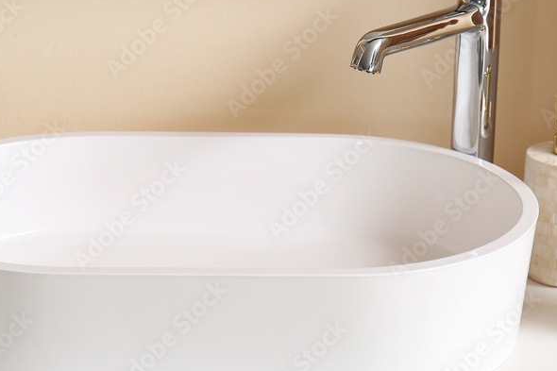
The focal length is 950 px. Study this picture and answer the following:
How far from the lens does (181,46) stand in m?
1.11

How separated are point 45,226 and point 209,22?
0.30 m

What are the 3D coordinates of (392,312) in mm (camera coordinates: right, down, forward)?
(90, 101, 754)

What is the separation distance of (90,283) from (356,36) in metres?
0.52

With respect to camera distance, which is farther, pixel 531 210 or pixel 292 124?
pixel 292 124

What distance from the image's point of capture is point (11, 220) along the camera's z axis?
40.6 inches

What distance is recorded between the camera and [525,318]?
0.94 m

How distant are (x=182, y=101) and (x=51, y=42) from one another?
0.17 metres

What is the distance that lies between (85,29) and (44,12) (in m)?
0.05

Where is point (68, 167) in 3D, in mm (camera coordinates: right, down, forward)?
(-234, -20, 1046)

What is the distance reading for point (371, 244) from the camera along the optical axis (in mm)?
1043

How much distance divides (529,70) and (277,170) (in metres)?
0.32

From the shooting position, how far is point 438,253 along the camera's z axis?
3.38 ft

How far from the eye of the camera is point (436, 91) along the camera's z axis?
44.8 inches

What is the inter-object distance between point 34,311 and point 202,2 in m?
0.49

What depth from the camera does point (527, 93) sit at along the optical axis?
1.14m

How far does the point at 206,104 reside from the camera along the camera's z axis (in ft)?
3.72

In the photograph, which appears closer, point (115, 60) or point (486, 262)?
point (486, 262)

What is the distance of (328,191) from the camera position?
106 cm

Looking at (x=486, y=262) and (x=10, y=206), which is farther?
(x=10, y=206)

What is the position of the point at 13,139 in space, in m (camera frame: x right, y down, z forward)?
(-0.29, -0.05, 1.03)
